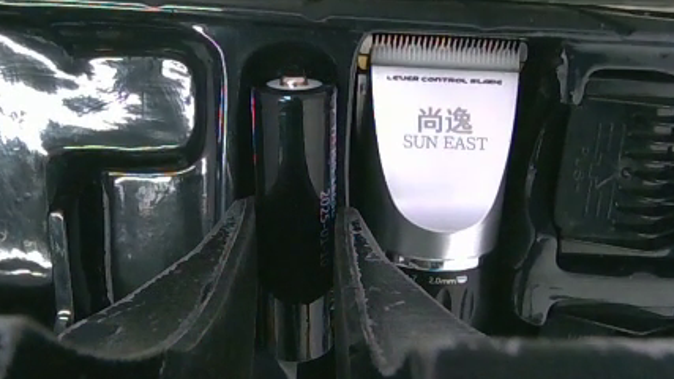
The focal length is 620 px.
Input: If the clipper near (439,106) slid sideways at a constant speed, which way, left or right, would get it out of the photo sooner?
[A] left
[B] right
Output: B
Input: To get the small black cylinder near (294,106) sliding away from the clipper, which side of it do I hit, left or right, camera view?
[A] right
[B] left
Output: A
